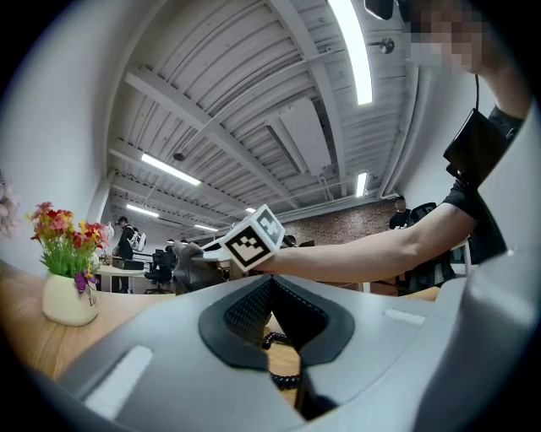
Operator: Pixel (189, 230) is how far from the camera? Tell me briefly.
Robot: Seen from the camera, pixel (189, 230) lies at a depth of 5.03 meters.
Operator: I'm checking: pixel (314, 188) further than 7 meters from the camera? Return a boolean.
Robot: false
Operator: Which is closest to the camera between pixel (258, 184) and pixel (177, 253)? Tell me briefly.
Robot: Weighing pixel (258, 184) against pixel (177, 253) for camera distance, the nearer is pixel (177, 253).
